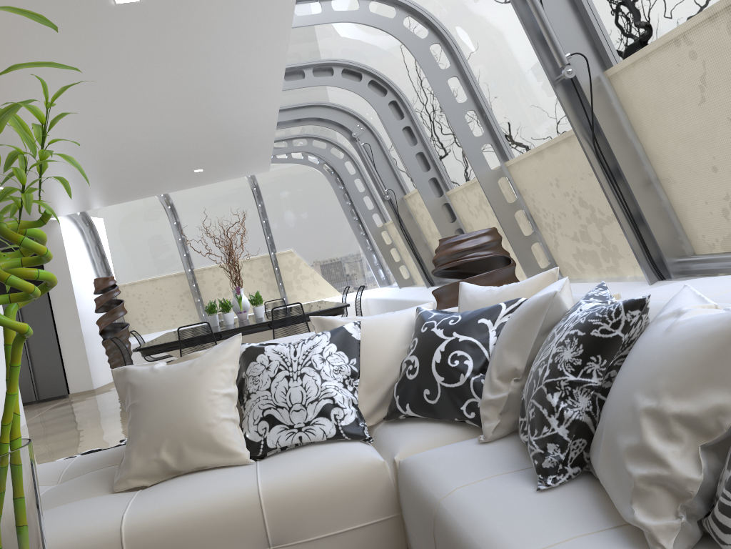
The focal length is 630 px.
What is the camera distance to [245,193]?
11.1 m

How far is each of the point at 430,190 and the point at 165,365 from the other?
4347 mm

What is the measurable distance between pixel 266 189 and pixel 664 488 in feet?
33.9

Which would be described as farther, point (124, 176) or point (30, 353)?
point (30, 353)

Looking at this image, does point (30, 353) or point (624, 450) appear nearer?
point (624, 450)

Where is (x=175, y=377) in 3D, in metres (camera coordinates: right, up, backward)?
(-0.77, -0.42, -2.57)

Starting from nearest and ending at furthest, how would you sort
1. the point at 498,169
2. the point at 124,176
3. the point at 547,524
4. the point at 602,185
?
the point at 547,524
the point at 602,185
the point at 498,169
the point at 124,176

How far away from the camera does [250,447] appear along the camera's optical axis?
253cm

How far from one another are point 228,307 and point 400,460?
20.9 ft

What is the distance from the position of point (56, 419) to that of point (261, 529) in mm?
7214

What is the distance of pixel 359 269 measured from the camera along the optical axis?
456 inches

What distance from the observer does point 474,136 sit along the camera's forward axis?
5040 mm

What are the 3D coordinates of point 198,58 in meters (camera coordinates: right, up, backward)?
(-1.24, 1.60, -4.69)

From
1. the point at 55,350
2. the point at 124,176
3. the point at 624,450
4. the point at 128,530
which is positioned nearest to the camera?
the point at 624,450

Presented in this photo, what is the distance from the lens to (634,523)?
1.24 meters

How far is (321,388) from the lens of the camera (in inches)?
99.6

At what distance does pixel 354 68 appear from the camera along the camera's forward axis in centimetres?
645

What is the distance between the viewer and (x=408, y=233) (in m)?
8.03

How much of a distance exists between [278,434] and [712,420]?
1.67m

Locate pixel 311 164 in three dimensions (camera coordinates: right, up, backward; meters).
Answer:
(-0.90, 1.84, -10.56)

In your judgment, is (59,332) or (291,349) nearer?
(291,349)

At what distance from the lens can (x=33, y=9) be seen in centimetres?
351

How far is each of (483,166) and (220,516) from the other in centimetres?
366
